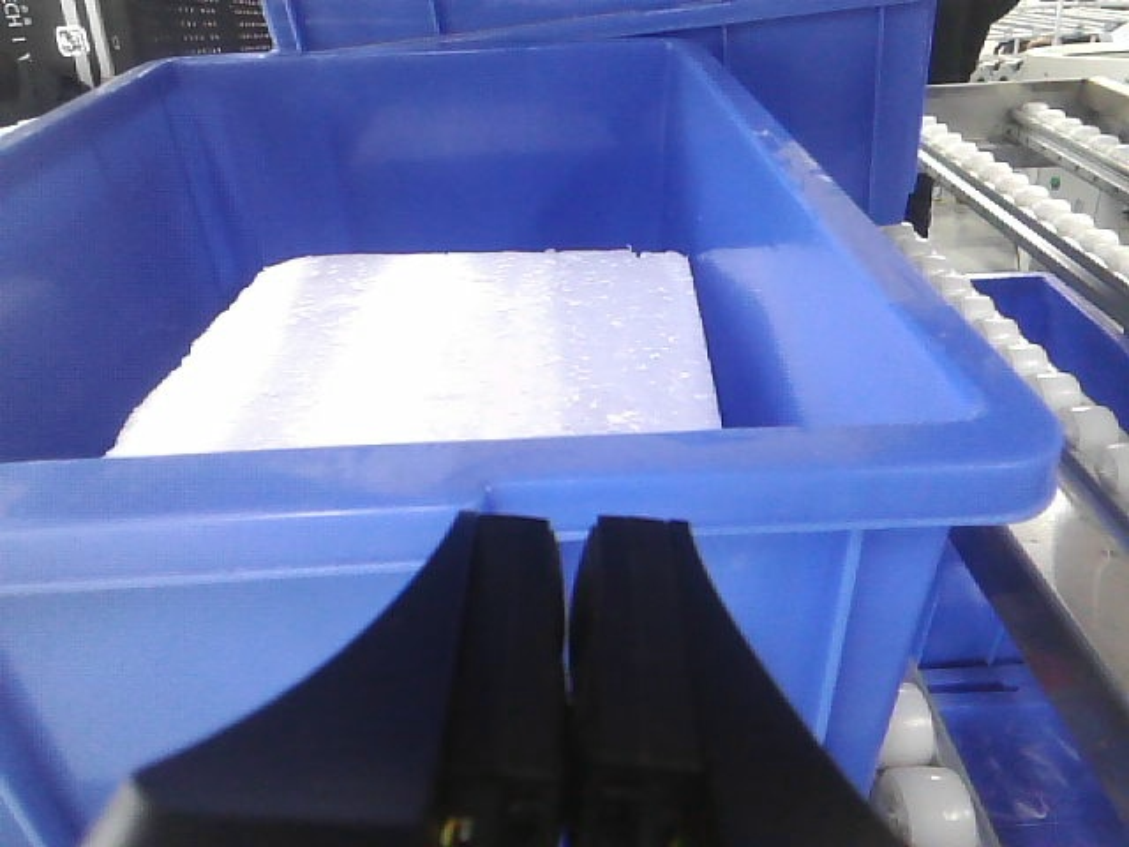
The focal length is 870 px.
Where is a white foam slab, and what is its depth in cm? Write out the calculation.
Pixel: (433, 344)
Opposite edges: (187, 357), (703, 334)
Apparent size = sqrt((703 - 187)^2 + (357 - 334)^2) = 517 px
Real size ≈ 23.9 cm
Distance = focal length * real size / apparent size = 870 * 23.9 / 517 = 40.2 cm
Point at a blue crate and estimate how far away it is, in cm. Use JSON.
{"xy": [134, 556], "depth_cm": 15.6}
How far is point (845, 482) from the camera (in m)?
0.16
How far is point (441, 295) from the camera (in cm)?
46.2
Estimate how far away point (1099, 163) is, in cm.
99.3
